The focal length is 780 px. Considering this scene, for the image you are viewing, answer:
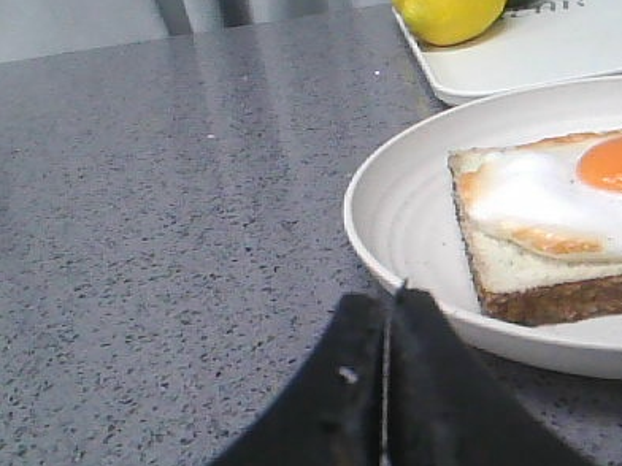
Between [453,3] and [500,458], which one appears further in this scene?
[453,3]

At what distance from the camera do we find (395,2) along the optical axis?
568mm

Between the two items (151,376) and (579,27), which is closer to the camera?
(151,376)

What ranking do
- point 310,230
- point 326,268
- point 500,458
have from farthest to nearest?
point 310,230 > point 326,268 > point 500,458

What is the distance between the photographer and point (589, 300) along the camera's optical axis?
0.237 metres

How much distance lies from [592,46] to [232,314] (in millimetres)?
310

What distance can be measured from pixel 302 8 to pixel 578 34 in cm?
30.0

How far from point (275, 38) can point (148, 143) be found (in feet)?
0.691

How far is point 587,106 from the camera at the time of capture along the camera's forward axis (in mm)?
349

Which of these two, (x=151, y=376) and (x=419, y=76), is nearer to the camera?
(x=151, y=376)

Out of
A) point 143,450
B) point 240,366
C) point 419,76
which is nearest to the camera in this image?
point 143,450

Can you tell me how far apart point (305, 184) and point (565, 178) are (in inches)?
5.48

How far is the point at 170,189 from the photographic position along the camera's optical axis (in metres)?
0.400

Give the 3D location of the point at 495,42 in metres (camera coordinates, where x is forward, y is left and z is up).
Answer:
(0.512, -0.125, 0.130)

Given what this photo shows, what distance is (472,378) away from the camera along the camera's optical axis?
0.090 meters

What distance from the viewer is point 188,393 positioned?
0.831 feet

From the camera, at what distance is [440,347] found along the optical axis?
99 mm

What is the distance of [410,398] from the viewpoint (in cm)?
9.5

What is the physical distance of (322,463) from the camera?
0.244ft

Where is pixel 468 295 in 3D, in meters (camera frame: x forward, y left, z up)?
(0.263, -0.053, -0.021)

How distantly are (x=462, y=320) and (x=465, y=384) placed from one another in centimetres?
13.0

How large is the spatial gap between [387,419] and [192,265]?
0.726ft

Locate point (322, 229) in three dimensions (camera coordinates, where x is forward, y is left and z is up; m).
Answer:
(0.332, -0.005, 0.002)
